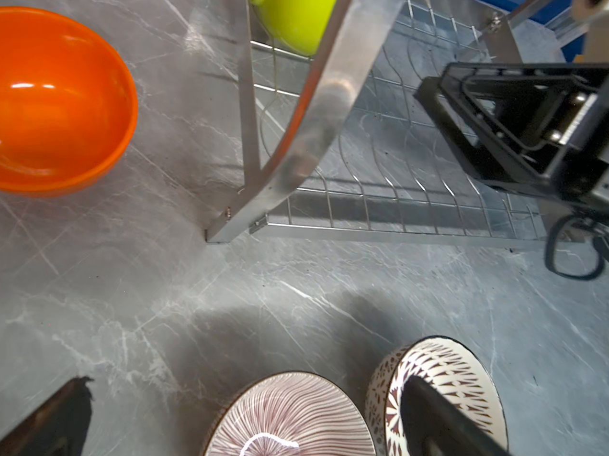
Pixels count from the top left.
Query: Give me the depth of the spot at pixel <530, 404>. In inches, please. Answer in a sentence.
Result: The depth of the spot at pixel <530, 404> is 15.1 in.
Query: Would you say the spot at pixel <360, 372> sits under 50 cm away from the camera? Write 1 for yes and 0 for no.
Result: 1
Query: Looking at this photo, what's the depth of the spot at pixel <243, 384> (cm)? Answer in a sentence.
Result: Looking through the camera, the spot at pixel <243, 384> is about 23.5 cm away.
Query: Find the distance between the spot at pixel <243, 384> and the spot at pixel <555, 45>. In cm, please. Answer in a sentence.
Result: Measured point to point, the spot at pixel <243, 384> and the spot at pixel <555, 45> are 83.3 cm apart.
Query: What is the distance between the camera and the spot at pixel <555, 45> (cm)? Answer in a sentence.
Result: The estimated depth of the spot at pixel <555, 45> from the camera is 70.9 cm.
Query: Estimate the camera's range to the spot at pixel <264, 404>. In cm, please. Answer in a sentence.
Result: Relative to the camera, the spot at pixel <264, 404> sits at a depth of 21.1 cm.
